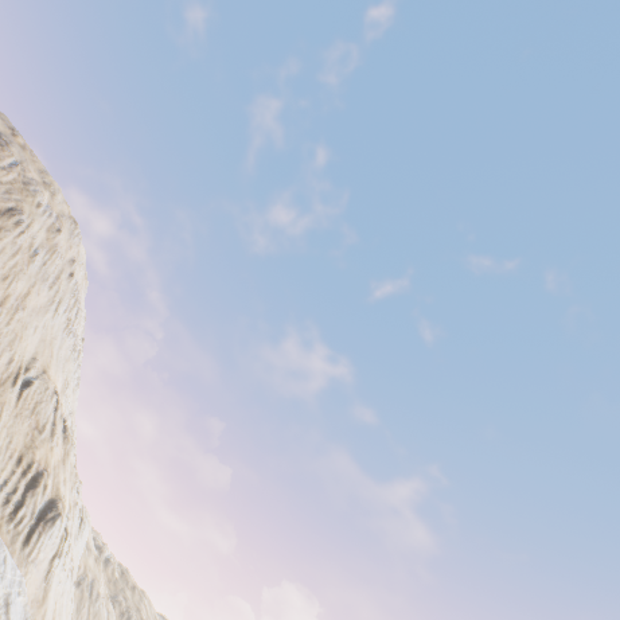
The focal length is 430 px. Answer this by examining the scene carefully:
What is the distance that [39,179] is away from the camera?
69575mm

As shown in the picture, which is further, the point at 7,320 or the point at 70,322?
the point at 70,322

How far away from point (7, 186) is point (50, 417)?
30797mm

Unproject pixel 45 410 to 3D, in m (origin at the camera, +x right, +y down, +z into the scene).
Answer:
(-32.20, 12.35, 48.84)

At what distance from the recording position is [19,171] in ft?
202

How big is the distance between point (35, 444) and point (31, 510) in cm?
877

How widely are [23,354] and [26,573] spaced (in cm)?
2506

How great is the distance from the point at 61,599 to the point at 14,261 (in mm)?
38525

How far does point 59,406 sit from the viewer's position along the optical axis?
53.7 metres

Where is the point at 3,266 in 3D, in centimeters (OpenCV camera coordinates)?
(-3588, -458, 4862)

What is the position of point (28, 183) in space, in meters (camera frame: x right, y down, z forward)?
(-41.25, -17.65, 62.29)

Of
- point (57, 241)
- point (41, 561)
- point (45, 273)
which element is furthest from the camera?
point (57, 241)

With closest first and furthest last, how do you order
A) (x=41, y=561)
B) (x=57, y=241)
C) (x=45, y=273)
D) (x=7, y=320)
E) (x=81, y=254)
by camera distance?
(x=41, y=561)
(x=7, y=320)
(x=45, y=273)
(x=57, y=241)
(x=81, y=254)

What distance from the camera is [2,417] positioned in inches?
1572

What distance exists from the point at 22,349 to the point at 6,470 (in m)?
16.7

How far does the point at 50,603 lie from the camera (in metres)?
36.0

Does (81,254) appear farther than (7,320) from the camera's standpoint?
Yes

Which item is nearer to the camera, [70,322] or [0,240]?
[0,240]

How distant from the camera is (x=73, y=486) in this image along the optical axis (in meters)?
50.2

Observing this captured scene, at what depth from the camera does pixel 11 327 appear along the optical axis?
47473mm

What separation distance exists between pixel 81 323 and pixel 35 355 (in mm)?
24497

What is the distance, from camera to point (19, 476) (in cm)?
3863

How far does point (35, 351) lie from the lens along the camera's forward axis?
176ft
